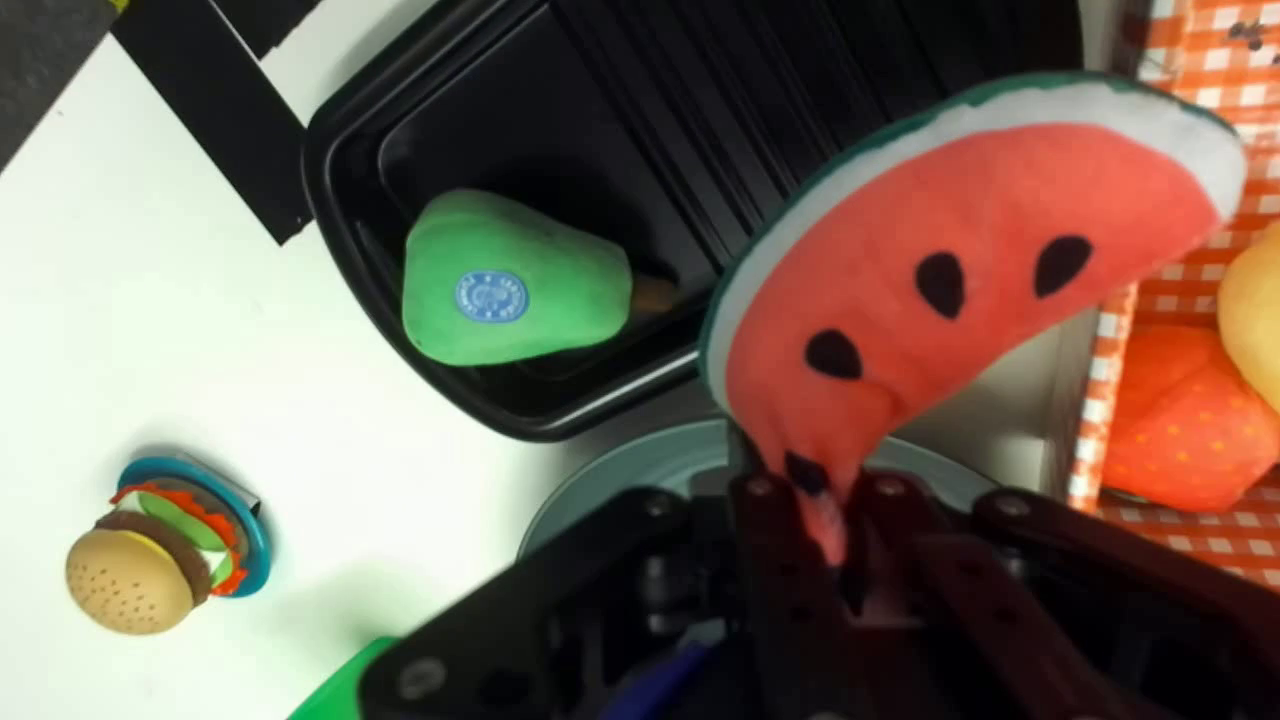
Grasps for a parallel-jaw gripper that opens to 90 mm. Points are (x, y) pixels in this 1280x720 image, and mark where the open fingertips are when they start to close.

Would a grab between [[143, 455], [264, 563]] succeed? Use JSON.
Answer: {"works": false, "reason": "misses"}

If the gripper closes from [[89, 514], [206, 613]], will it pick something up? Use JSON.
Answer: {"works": true}

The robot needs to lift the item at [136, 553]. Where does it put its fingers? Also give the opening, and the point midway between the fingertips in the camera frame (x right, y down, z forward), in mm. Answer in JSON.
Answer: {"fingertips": [[98, 497], [215, 612]], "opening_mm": 86, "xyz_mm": [-259, 105, 393]}

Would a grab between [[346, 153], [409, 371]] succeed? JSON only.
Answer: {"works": false, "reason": "misses"}

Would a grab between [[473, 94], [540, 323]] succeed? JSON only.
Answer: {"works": false, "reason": "finger_hits_object"}

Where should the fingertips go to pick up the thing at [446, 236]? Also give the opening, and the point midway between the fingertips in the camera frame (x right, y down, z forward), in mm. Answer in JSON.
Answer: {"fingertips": [[513, 163], [540, 372]], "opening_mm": 77, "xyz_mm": [-40, -30, 255]}

